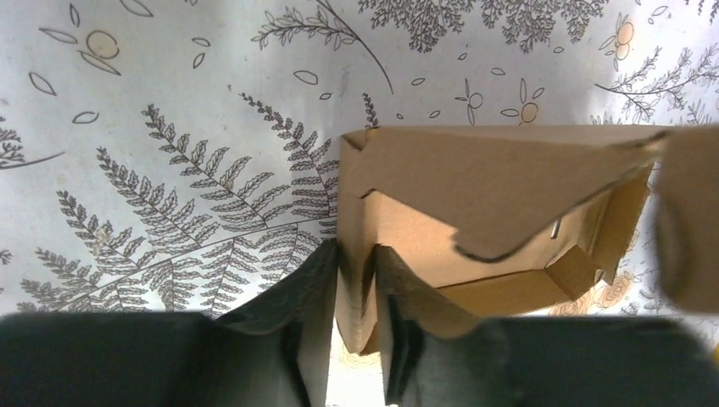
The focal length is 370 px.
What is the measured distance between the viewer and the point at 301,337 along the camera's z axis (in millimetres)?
76

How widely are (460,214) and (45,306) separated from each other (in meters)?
0.138

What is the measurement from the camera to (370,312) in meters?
0.146

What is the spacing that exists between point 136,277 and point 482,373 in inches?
5.11

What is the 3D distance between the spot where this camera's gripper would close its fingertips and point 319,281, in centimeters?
4.7

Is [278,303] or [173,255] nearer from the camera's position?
[278,303]

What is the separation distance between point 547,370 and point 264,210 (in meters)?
0.119

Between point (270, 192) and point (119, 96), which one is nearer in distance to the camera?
point (119, 96)

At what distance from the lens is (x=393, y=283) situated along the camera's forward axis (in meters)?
0.101

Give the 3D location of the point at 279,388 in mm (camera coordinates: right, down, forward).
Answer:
(-14, 30, 60)

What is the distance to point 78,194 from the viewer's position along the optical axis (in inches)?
4.43

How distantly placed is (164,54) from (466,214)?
0.321ft

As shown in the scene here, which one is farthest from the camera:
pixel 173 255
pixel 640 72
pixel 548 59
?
pixel 640 72

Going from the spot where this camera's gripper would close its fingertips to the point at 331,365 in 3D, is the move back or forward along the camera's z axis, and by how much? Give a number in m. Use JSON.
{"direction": "forward", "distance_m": 0.030}

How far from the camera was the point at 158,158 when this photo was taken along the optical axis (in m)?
0.117

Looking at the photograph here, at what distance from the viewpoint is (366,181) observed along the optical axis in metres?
0.117

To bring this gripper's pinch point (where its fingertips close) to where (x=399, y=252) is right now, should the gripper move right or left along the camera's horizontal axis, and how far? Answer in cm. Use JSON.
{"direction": "right", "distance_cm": 2.0}

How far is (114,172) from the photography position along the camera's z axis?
0.373 feet

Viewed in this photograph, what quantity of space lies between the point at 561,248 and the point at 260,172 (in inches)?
6.52

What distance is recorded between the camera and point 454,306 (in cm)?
8.5

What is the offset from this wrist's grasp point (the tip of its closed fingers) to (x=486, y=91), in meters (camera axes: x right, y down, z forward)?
(0.055, -0.067, 0.004)

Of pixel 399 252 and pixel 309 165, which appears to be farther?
pixel 399 252

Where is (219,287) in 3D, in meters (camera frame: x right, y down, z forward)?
(-0.055, 0.031, 0.141)

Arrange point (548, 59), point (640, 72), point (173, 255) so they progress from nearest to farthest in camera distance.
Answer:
point (173, 255) < point (548, 59) < point (640, 72)

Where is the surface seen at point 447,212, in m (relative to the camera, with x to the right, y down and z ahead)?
(0.020, 0.001, 0.084)

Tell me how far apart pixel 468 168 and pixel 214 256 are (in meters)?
0.098

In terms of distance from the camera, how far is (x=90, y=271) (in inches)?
4.80
